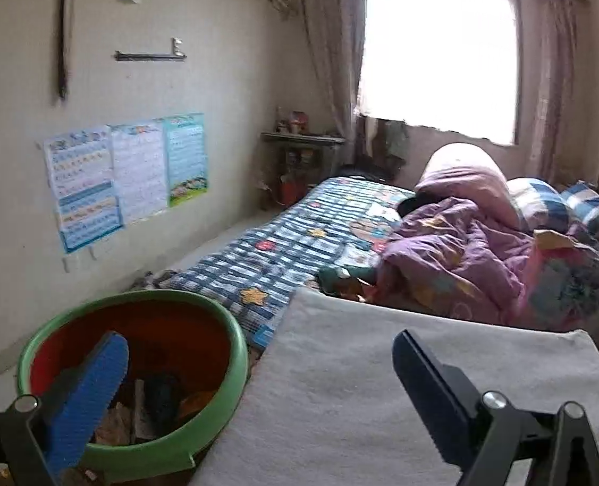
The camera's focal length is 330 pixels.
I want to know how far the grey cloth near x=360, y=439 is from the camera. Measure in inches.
10.5 in, roughly.

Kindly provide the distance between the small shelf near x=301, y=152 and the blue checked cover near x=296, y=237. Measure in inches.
Best guess: 68.1 in.

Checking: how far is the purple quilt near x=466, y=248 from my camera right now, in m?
Maybe 1.105 m.

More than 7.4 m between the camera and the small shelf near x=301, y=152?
Nope.

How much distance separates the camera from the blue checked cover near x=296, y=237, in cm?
Estimated at 143.0 cm.

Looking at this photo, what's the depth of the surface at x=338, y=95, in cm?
It's about 267.9 cm away.

